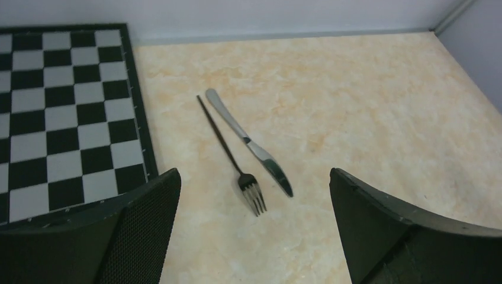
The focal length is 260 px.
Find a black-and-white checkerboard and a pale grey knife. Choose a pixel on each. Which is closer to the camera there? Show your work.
Black-and-white checkerboard: pixel (77, 160), depth ≈ 31.8 cm
Pale grey knife: pixel (266, 158), depth ≈ 40.9 cm
Comparison: 31.8 < 40.9
Closer: black-and-white checkerboard
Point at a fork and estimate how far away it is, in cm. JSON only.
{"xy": [248, 183], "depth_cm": 36.6}
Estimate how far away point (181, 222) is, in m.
0.335
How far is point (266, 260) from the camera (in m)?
0.340
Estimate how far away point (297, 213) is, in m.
0.381
